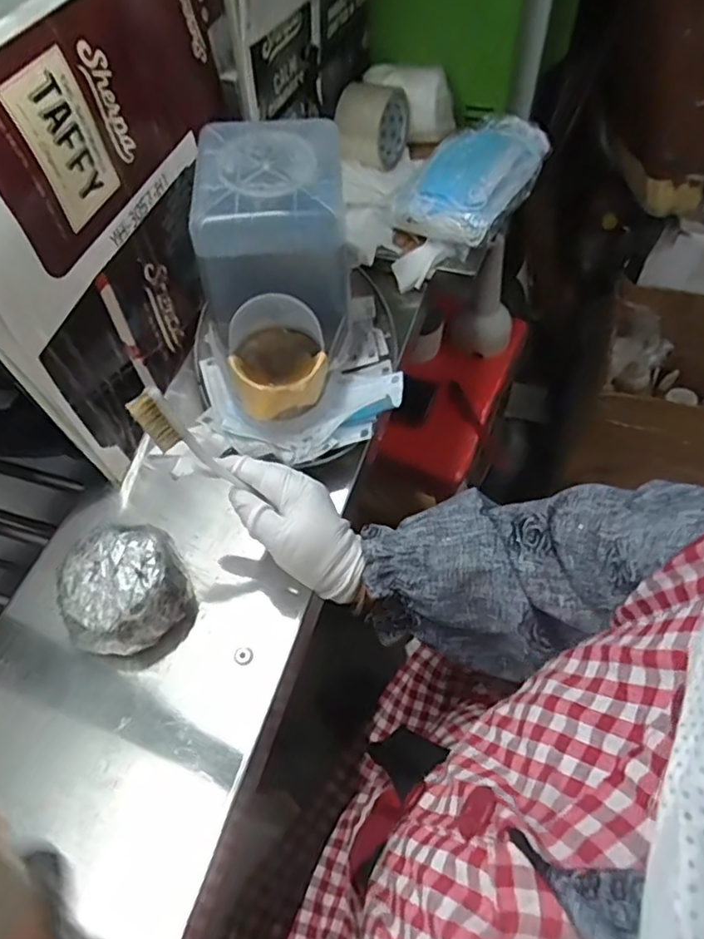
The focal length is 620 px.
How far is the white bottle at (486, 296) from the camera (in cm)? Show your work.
Opposite edges: (497, 235), (497, 354)
Real size ≈ 17.1 cm
Size in the image = 354 − 235 = 119 px
Distance = focal length × real size / size in the image = 620 × 17.1 / 119 = 89.1 cm
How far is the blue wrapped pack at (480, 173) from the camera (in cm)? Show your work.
Opposite edges: (528, 121), (424, 237)
Real size ≈ 18.4 cm
Size in the image = √((528 − 424)² + (237 − 121)²) = 156 px
Distance = focal length × real size / size in the image = 620 × 18.4 / 156 = 73.1 cm
